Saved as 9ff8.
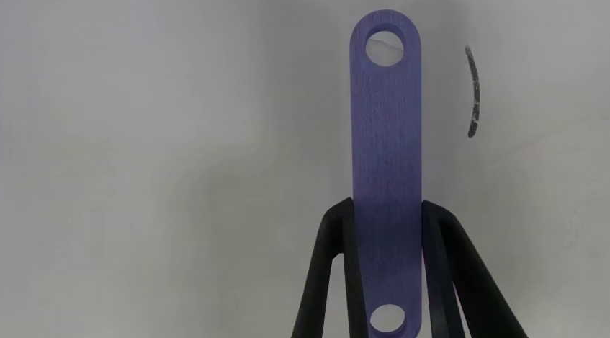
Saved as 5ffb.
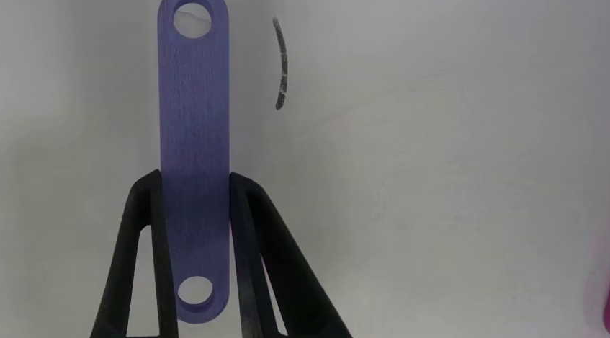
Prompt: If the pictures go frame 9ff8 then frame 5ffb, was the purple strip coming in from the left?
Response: no

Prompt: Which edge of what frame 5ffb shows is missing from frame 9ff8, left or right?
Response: right

